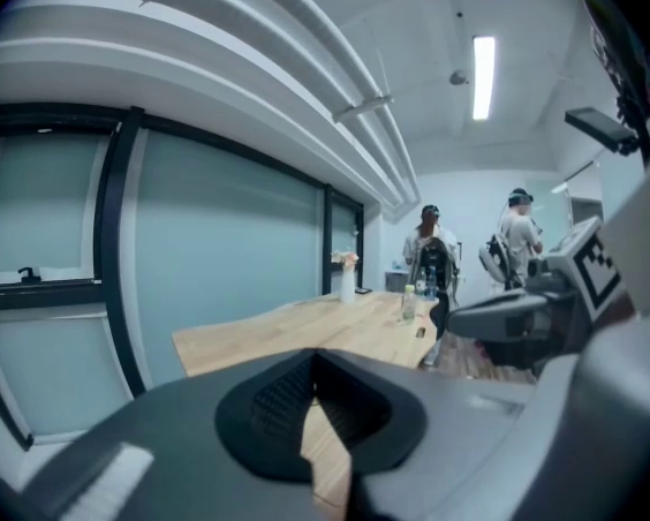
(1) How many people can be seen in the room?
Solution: Two people can be seen at the far end of the room.
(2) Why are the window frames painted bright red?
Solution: The window frames aren't red; they are black.
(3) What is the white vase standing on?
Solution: The white vase is standing on the light wooden table.
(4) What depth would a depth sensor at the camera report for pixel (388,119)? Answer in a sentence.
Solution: The camera is separated from pixel (388,119) by 1.10 m.
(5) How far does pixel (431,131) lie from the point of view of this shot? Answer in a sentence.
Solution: Along the camera's viewing axis, pixel (431,131) is 2.86 m out.
